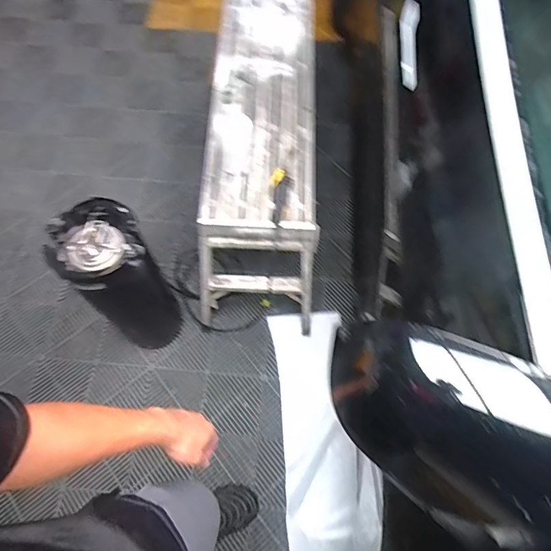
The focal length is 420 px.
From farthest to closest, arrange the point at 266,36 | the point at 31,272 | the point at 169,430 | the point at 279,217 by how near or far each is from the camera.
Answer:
the point at 31,272 > the point at 266,36 > the point at 279,217 > the point at 169,430

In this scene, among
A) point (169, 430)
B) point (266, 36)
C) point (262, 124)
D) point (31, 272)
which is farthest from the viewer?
point (31, 272)

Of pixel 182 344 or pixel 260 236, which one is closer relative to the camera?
pixel 260 236

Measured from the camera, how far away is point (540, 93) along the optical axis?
983mm

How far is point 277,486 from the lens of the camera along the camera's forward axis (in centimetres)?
130.0

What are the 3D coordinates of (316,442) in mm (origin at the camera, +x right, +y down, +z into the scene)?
(132, 543, 1374)

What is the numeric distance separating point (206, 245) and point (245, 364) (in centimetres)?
49.1

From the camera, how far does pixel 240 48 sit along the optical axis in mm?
1405

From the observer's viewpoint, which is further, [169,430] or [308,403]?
[308,403]

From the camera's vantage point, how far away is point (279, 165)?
1.201 m

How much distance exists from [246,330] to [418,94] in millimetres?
944

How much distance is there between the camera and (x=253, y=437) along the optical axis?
137.9 cm

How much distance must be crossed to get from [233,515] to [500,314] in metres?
0.984

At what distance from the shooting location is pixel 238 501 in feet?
4.109

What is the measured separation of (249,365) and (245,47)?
106.3 cm

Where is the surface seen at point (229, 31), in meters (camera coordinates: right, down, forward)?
(-0.150, -0.796, 1.378)

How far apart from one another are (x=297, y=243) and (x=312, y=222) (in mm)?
81

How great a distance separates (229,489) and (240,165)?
970 millimetres

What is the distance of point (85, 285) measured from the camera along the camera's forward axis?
977mm

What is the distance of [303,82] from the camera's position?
4.133 feet

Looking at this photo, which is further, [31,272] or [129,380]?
[31,272]

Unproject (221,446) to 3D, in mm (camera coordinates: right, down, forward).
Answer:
(-176, 553, 1370)

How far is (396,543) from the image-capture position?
0.794m
